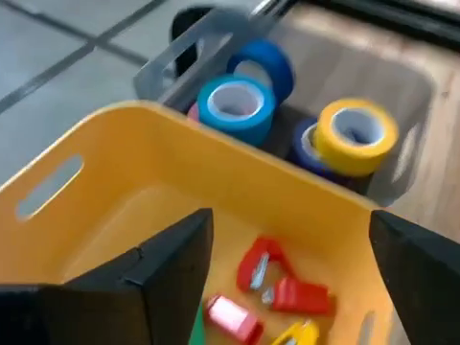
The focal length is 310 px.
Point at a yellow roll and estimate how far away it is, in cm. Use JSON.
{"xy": [356, 132], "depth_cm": 25.9}
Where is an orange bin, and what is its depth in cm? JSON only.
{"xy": [166, 168], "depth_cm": 23.8}
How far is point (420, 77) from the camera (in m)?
0.244
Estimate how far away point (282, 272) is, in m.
0.219
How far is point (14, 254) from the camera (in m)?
0.173
